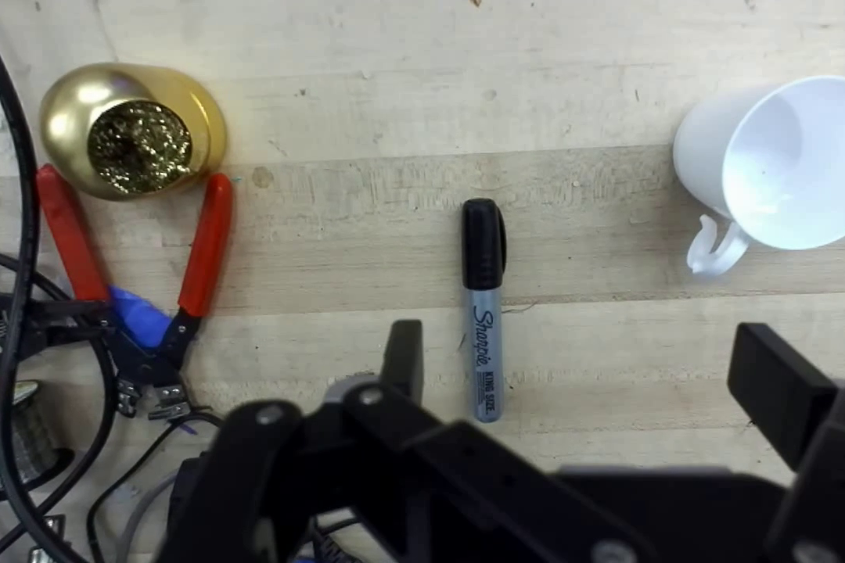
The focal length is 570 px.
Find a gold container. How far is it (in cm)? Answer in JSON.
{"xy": [132, 122], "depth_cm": 26.7}
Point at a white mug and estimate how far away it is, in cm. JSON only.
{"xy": [785, 149], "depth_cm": 31.0}
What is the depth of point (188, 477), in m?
0.35
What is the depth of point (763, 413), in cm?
14.4
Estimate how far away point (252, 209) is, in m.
0.34
